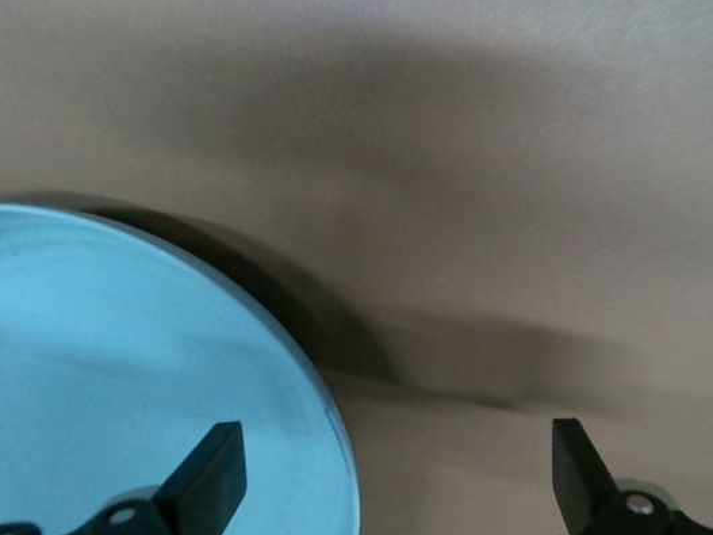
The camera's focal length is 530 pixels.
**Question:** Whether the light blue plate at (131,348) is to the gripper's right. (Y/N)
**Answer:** N

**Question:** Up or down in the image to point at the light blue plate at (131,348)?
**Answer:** up

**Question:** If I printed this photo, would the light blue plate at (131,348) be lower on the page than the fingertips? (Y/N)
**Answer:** N

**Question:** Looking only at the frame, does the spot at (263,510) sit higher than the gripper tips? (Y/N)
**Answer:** N

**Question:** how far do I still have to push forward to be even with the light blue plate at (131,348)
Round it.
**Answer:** about 2 cm

